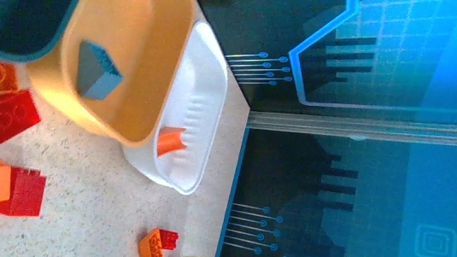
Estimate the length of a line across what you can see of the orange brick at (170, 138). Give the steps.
Actual size: about 3.8 cm
Edge pixels: (169, 128), (172, 152)
Apparent size = sqrt((172 - 169)^2 + (152 - 128)^2) = 24 px
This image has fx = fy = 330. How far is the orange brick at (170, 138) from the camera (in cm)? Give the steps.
Depth = focal length * actual size / apparent size = 330 * 3.8 / 24 = 52.2 cm
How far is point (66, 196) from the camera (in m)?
0.376
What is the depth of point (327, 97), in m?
0.798
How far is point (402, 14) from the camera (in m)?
0.517
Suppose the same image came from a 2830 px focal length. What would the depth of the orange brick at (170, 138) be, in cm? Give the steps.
Depth = focal length * actual size / apparent size = 2830 * 3.8 / 24 = 448.1 cm
